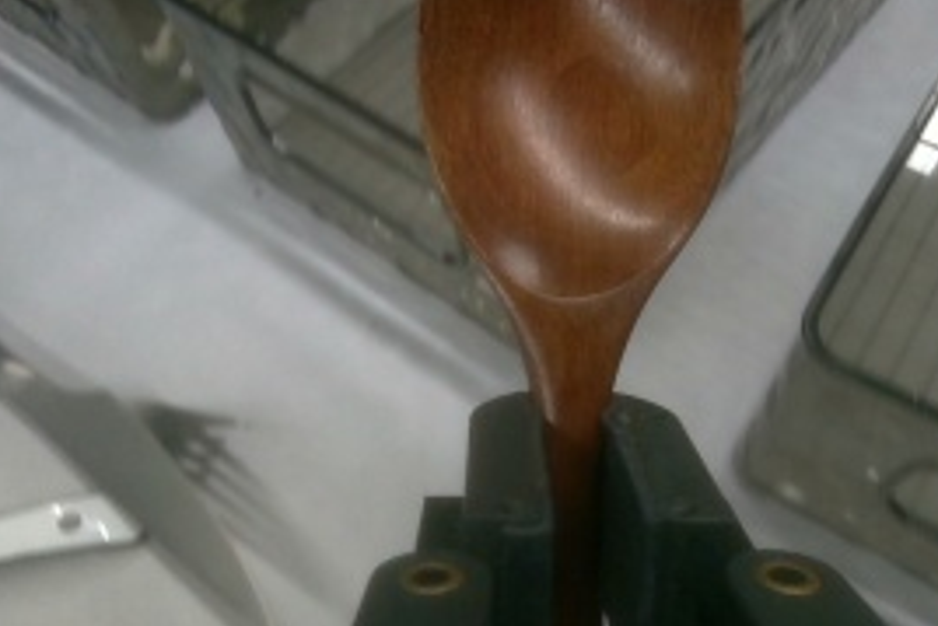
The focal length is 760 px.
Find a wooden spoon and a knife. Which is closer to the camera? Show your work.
Wooden spoon: pixel (575, 71), depth ≈ 7.9 cm
Knife: pixel (85, 424), depth ≈ 22.2 cm
Compare the depths: 7.9 < 22.2
Closer to the camera: wooden spoon
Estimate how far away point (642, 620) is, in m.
0.072
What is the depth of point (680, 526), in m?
0.069
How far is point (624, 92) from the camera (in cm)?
8.0
